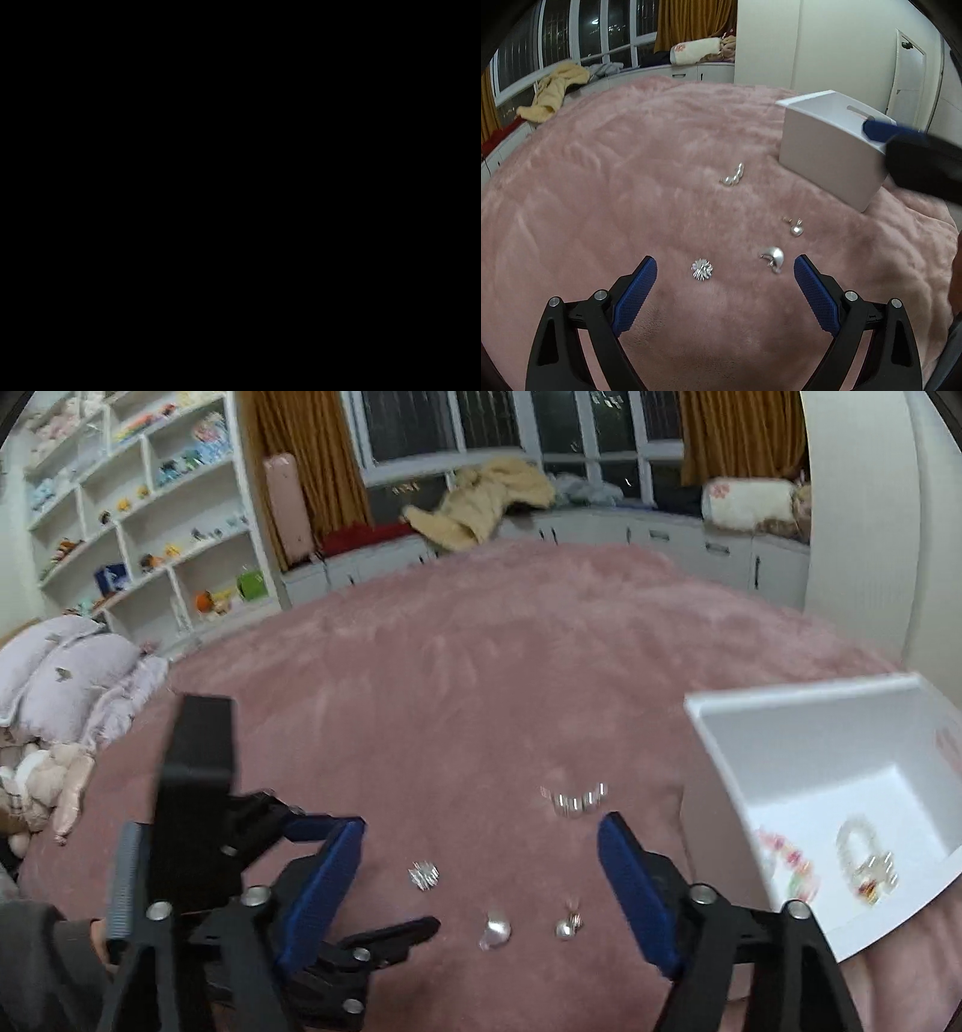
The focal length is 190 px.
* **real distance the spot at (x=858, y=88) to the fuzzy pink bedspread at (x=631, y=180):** 152.1 cm
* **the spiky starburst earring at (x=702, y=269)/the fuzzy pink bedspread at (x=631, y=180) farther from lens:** The fuzzy pink bedspread
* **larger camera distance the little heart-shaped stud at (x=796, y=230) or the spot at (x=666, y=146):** The spot at (x=666, y=146)
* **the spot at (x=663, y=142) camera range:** 28.8 cm
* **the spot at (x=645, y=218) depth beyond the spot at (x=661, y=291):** 4.5 cm
